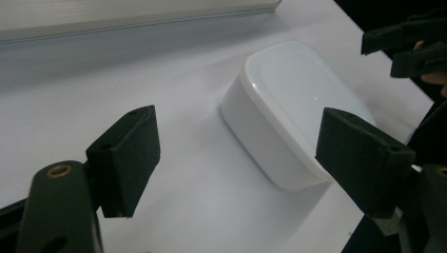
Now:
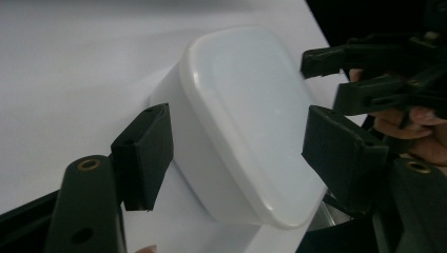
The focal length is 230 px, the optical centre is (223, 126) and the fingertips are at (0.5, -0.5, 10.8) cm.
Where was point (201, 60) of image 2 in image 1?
[255, 71]
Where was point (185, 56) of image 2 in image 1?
[242, 70]
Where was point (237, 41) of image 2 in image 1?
[279, 54]
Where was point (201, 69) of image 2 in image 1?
[256, 77]
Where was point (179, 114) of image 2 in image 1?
[244, 110]
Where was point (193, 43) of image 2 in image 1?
[247, 60]
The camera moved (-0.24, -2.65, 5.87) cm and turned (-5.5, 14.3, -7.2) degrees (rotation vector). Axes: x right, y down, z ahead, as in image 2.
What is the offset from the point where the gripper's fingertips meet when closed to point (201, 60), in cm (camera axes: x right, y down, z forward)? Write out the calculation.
In image 1: (255, 71)
Lens distortion: small
With the camera's turn undone = (255, 71) rotated by (5.5, -14.3, 7.2) degrees = (206, 48)
Shift in y = 48 - 60 = -12 px
Pixels from centre = 48 - 126 = -78 px
Depth = (focal length * move down - pixels from centre * move ahead) / shift = (230 * (-2.65) - (-78) * 5.87) / (-12) = (-609.5 - (-457.86)) / (-12) = -151.64 / (-12) = 12.6 cm
Right of the camera = (x - centre x) * depth / focal length = (201 - 223) * 12.6 / 230 = -1.2 cm
Down from the camera = (y - centre y) * depth / focal length = (60 - 126) * 12.6 / 230 = -3.6 cm
From the fingertips = (right, down, depth) - fingertips = (-1.2, -3.6, 12.6) - (0.5, -0.5, 10.8) = (-1.7, -3.1, 1.8) cm
If I closed now, would that point be between the fingertips? no
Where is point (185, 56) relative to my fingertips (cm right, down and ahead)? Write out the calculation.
In image 1: (242, 70)
Lens distortion: small
With the camera's turn undone = (242, 70) rotated by (5.5, -14.3, 7.2) degrees = (193, 45)
Shift in y = 45 - 56 = -11 px
Pixels from centre = 45 - 126 = -81 px
Depth = (focal length * move down - pixels from centre * move ahead) / shift = (230 * (-2.65) - (-81) * 5.87) / (-11) = (-609.5 - (-475.47)) / (-11) = -134.03 / (-11) = 12.2 cm
Right of the camera = (x - centre x) * depth / focal length = (185 - 223) * 12.2 / 230 = -2.0 cm
Down from the camera = (y - centre y) * depth / focal length = (56 - 126) * 12.2 / 230 = -3.7 cm
From the fingertips = (right, down, depth) - fingertips = (-2.0, -3.7, 12.2) - (0.5, -0.5, 10.8) = (-2.5, -3.2, 1.4) cm
If I closed now, would that point be between the fingertips? no
